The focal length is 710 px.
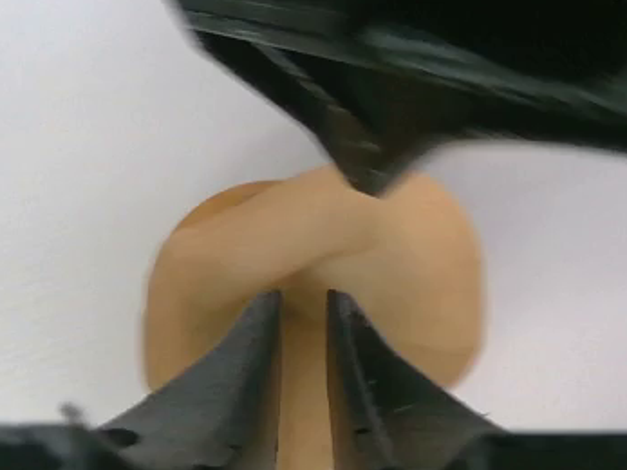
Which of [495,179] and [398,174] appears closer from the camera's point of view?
[398,174]

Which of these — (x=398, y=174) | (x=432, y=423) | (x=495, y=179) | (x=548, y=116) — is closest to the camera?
(x=432, y=423)

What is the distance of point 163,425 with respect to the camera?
0.260ft

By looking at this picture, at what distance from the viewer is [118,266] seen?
41.5 centimetres

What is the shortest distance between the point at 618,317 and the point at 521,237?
0.290ft

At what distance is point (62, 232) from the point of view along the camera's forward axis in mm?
410

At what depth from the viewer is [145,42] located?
42.7cm

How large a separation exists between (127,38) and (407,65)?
0.350m

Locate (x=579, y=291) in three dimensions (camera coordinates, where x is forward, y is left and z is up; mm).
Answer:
(473, -178, -38)

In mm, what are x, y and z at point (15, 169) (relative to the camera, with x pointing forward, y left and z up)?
(408, 173, 38)

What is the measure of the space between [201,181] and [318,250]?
0.195m

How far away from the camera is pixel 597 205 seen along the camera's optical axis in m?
0.480

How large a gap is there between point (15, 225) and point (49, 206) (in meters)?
0.022

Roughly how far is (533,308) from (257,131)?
0.701 ft

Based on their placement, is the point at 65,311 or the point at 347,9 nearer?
the point at 347,9

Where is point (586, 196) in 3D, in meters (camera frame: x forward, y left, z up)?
(0.479, -0.185, 0.026)

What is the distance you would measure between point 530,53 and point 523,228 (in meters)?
0.383

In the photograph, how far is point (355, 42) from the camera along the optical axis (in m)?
0.116

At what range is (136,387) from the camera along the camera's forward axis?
413mm

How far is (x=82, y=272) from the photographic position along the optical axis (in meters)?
0.411

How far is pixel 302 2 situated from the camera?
0.380 ft

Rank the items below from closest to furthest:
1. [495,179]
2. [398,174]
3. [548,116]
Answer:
[548,116], [398,174], [495,179]

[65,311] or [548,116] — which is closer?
[548,116]
